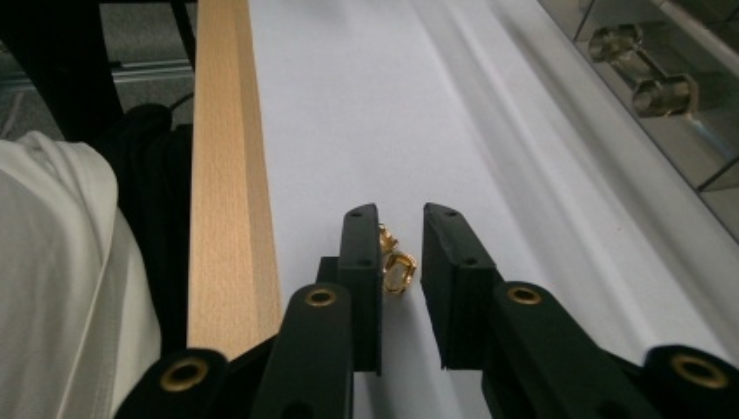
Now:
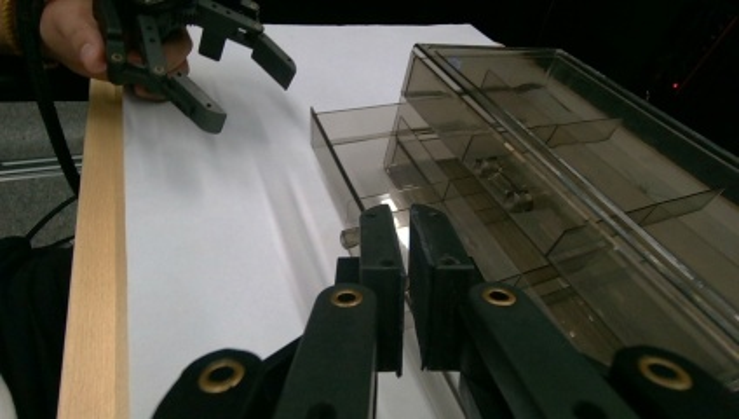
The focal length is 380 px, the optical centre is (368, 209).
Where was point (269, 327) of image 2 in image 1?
[449, 185]
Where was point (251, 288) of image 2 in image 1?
[419, 136]
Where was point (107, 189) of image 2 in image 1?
[227, 24]
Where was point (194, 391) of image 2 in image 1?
on the gripper
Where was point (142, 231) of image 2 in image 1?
[274, 59]
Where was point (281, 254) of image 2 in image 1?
[454, 99]
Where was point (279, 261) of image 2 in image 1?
[452, 107]
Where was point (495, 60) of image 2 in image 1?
out of view
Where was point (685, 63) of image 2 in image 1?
out of view
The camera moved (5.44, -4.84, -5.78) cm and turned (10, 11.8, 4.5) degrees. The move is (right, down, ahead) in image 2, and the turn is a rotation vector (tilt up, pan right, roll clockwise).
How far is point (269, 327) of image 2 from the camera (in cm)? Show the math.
Match in image 1: (449, 185)
Lens distortion: small
With the camera's turn undone = (449, 185) rotated by (-10, -11.8, -4.5) degrees = (370, 248)
Disparity in x = 370 - 269 = 101 px
Pixels from centre = 370 - 368 = 2 px
Depth = (focal length * move right - pixels from centre * move ahead) / disparity = (380 * 5.44 - 2 * (-5.78)) / 101 = (2067.2 - (-11.56)) / 101 = 2078.76 / 101 = 20.6 cm
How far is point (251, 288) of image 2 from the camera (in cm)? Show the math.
Match in image 1: (419, 136)
Lens distortion: small
With the camera's turn undone = (419, 136) rotated by (-10, -11.8, -4.5) degrees = (337, 203)
Disparity in x = 337 - 251 = 86 px
Pixels from centre = 337 - 368 = -31 px
Depth = (focal length * move right - pixels from centre * move ahead) / disparity = (380 * 5.44 - (-31) * (-5.78)) / 86 = (2067.2 - 179.18) / 86 = 1888.02 / 86 = 22.0 cm
